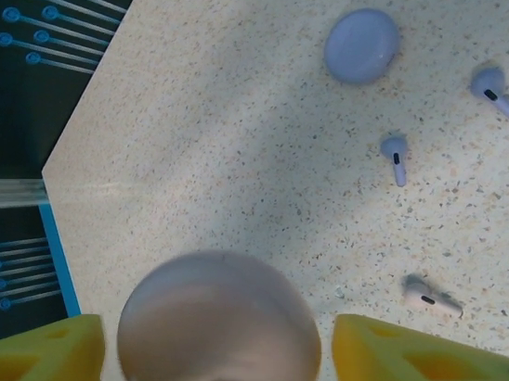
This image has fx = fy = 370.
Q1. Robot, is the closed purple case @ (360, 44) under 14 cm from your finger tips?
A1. nope

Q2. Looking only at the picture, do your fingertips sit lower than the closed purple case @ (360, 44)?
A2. yep

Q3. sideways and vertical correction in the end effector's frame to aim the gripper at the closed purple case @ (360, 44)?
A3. 9.6 cm right and 5.9 cm up

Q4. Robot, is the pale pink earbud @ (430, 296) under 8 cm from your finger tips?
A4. nope

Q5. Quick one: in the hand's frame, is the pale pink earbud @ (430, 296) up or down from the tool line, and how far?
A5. 8.2 cm down

